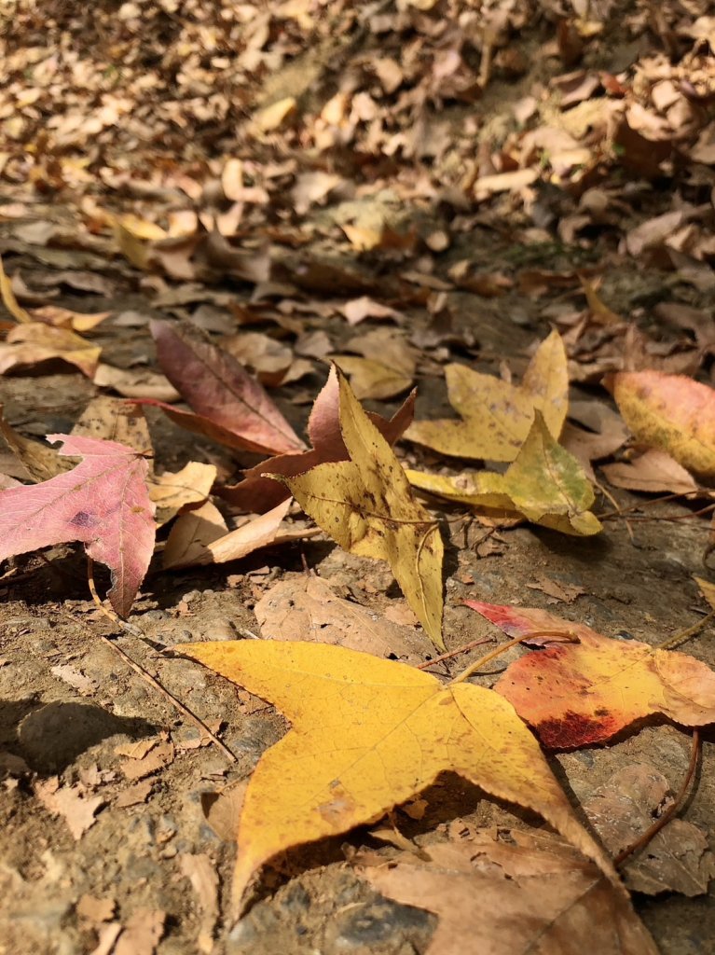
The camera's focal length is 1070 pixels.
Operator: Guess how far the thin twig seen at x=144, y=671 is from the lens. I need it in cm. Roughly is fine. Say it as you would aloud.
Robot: Twenty-three centimetres
